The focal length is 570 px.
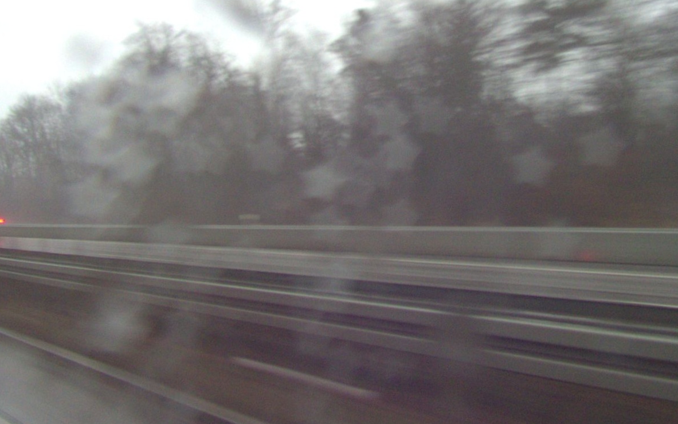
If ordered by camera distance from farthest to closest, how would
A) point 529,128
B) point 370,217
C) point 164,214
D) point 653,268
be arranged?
point 164,214 > point 529,128 > point 370,217 > point 653,268

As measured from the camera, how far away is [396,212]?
13.6 ft

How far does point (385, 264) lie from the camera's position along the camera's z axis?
4.25 metres

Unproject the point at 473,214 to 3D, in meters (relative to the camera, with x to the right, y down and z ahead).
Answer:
(0.89, 0.02, 3.76)

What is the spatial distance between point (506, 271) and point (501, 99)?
112 feet

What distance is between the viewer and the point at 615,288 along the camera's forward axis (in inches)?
131

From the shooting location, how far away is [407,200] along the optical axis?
13.6ft

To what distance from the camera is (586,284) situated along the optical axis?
3.39m

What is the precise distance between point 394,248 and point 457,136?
1290 inches

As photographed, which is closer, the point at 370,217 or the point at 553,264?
the point at 553,264

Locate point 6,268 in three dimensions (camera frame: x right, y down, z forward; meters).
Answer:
(-5.31, 0.87, 9.41)

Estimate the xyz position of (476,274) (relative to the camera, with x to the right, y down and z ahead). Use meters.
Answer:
(0.89, 0.39, 3.67)

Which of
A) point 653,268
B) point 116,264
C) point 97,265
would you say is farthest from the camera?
point 116,264

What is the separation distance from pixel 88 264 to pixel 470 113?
3227cm

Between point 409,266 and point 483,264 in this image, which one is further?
point 409,266

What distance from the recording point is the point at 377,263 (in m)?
4.27

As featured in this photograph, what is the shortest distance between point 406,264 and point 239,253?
1.87 metres

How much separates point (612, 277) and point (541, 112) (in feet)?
111

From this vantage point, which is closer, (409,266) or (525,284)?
(525,284)

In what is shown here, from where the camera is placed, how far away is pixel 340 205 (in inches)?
178

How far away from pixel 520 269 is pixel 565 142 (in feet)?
97.2

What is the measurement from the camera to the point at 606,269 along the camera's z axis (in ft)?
10.5

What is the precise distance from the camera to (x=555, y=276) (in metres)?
3.41
